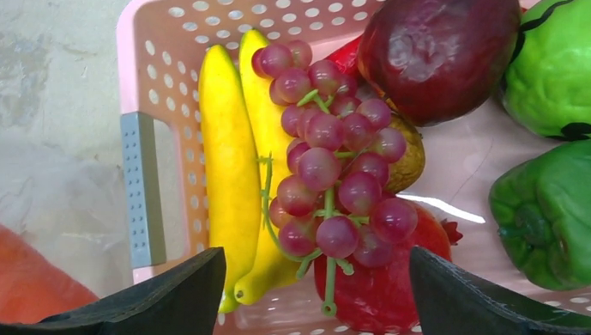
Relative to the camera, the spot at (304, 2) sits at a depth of 0.221 meters.
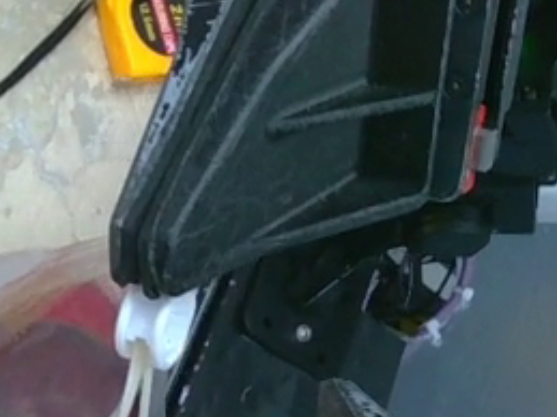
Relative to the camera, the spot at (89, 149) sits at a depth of 0.464 meters.
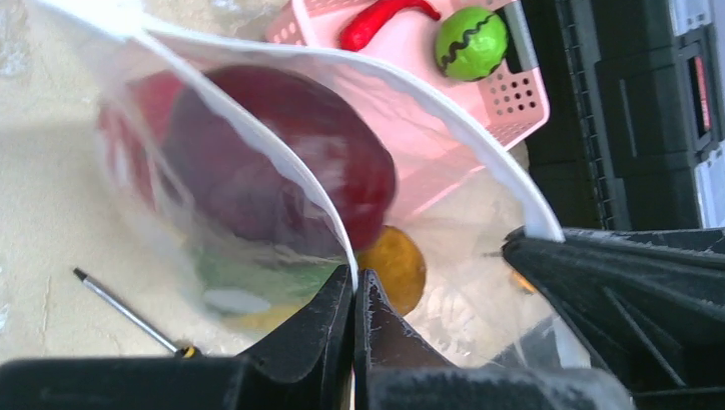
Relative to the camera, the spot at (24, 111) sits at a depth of 0.295 meters.
